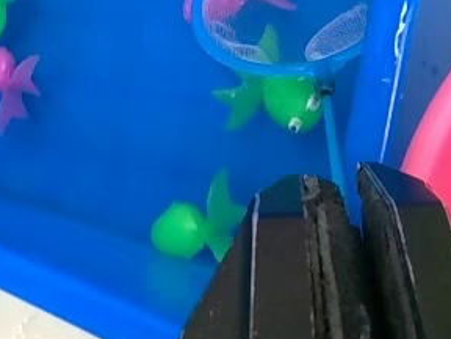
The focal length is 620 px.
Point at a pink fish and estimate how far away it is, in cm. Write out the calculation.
Pixel: (5, 79)
Edge pixels: (10, 52), (10, 121)
Span in pixels = 121 - 52 = 69 px
Physical span ≈ 3.0 cm
Distance from the camera = focal length · physical span / span in pixels = 620 · 3.0 / 69 = 27.0 cm
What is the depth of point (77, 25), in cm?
24.9
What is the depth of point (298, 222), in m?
0.07
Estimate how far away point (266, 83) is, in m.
0.18
